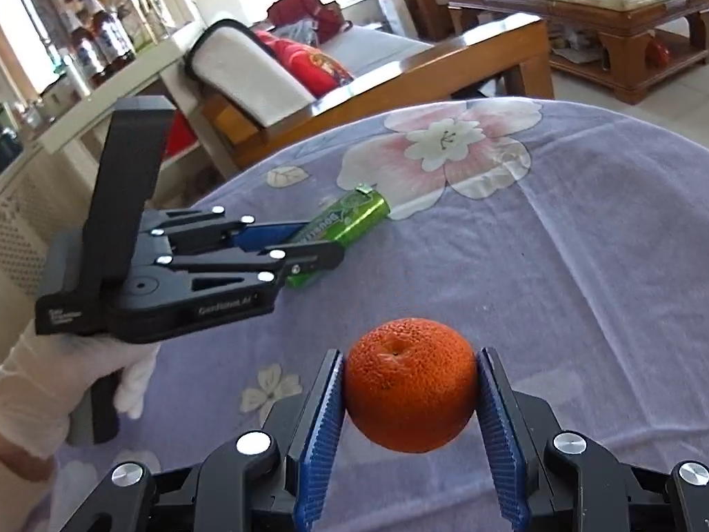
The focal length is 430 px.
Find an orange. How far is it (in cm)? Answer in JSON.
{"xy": [409, 386], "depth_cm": 10.1}
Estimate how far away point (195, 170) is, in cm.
133.4
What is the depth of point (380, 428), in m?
0.102
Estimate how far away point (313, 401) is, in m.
0.092
